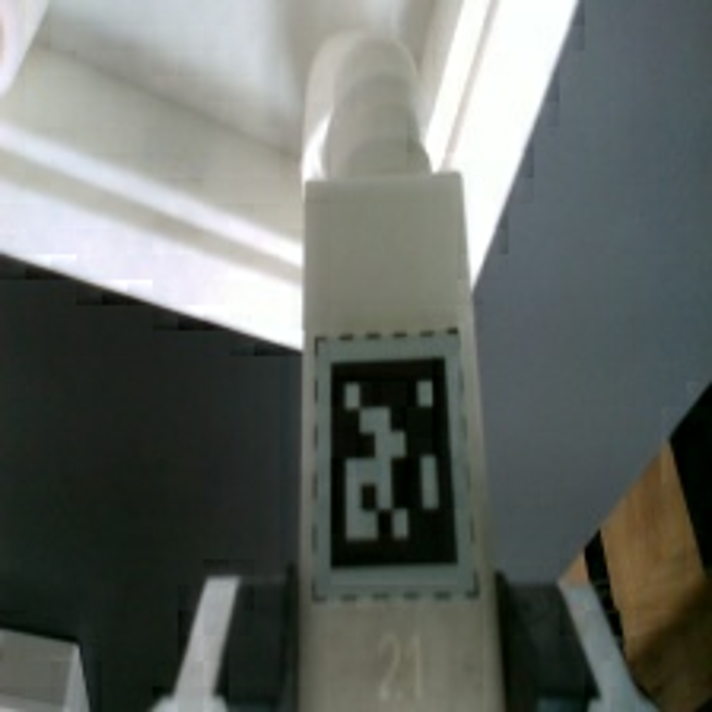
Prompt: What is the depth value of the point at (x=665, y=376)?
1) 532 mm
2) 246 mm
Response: 2)

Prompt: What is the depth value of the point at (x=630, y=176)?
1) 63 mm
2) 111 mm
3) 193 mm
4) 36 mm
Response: 3)

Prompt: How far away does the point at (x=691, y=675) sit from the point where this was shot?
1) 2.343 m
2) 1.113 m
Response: 1)

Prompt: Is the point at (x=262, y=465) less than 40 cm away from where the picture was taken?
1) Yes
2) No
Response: 1)

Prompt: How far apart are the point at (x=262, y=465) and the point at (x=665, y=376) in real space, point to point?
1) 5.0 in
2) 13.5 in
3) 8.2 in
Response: 3)

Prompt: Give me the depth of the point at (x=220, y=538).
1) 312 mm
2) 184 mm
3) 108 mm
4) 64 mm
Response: 1)

